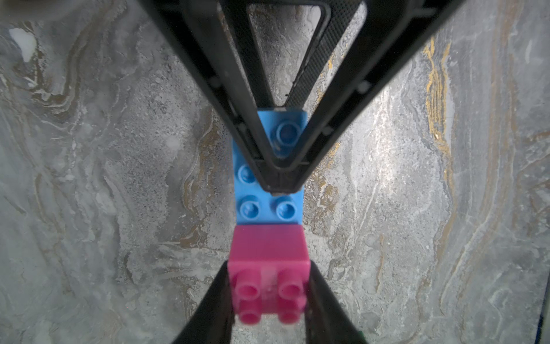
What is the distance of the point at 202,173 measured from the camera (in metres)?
0.166

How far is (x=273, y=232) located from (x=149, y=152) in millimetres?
134

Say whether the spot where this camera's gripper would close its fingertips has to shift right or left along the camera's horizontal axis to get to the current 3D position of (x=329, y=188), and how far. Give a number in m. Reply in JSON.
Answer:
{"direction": "right", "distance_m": 0.051}

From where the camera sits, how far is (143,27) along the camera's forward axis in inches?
5.28

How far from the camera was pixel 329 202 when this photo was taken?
17.1 centimetres

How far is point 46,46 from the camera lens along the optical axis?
0.139 meters

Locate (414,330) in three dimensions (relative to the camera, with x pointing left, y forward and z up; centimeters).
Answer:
(-16.2, 21.7, -17.7)

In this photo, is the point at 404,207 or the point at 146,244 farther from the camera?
the point at 146,244

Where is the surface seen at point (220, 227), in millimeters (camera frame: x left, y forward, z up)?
(48, 183, -57)

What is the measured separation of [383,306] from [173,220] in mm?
236

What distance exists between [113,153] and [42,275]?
6.92 inches

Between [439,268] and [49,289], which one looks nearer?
[439,268]

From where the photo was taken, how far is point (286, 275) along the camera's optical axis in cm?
7.2

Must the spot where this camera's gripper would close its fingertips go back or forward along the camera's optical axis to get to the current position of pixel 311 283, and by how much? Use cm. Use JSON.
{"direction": "back", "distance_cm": 2.5}

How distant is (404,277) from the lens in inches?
7.67

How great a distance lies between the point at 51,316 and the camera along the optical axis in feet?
0.752

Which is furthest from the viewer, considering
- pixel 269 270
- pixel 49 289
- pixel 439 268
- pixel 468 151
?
pixel 49 289

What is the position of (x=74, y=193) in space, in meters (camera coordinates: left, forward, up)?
(0.181, 0.177, -0.027)

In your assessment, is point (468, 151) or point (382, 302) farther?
point (382, 302)

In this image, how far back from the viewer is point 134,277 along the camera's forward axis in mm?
206

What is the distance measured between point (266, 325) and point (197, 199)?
6.41 inches

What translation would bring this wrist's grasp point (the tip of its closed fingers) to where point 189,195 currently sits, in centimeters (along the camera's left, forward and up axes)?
(7.4, 7.8, 2.3)

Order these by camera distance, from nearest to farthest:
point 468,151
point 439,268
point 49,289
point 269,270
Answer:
point 269,270 < point 468,151 < point 439,268 < point 49,289

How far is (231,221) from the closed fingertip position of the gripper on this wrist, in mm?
93

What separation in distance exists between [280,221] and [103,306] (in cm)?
27.0

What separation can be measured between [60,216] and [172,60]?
7.18 inches

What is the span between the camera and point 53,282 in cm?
21.3
